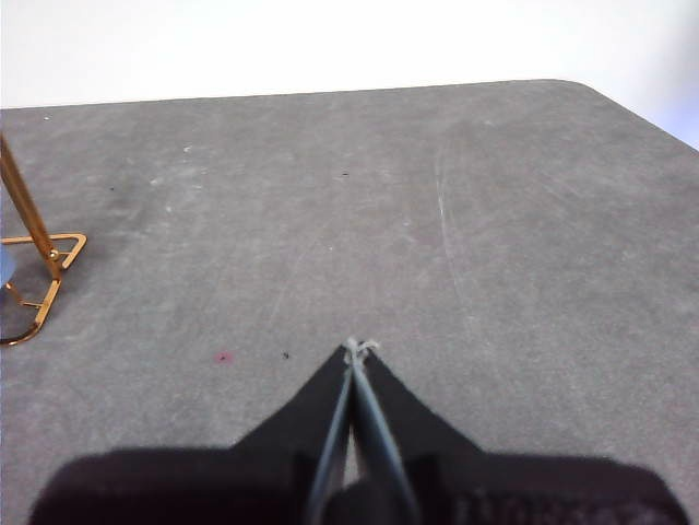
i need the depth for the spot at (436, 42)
70 cm, roughly.

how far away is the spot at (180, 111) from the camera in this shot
66 cm from the camera.

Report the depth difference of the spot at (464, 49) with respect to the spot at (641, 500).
Just about 66 cm.

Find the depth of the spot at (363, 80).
It's about 72 cm away.

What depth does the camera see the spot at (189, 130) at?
Looks like 59 cm.

